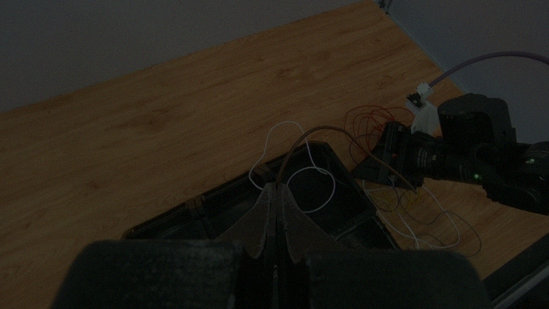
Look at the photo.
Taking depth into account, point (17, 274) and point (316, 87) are 64 centimetres apart.
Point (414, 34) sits 79 centimetres from the camera.
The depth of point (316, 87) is 64 centimetres.
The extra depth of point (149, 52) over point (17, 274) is 17 centimetres.
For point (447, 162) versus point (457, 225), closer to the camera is point (447, 162).
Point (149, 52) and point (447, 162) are 62 centimetres apart.
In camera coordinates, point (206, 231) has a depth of 40 centimetres.
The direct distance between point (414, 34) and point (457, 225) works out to 55 centimetres.
